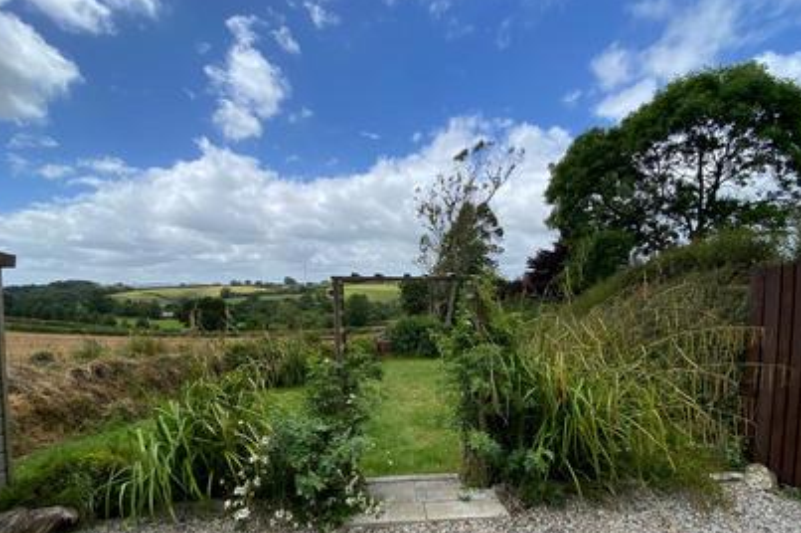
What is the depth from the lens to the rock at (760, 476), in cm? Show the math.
Edges: (743, 478), (776, 478)
Real size across the view ≈ 21.4 cm
Size in pixels = 776 − 743 = 33 px
Focal length ≈ 470 px
Depth = focal length × real size / size in pixels = 470 × 21.4 / 33 = 304.8 cm
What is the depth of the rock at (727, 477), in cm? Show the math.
Edges: (710, 476), (743, 473)
Real size across the view ≈ 21.9 cm
Size in pixels = √((743 − 710)² + (476 − 473)²) = 33 px
Depth = focal length × real size / size in pixels = 470 × 21.9 / 33 = 311.9 cm
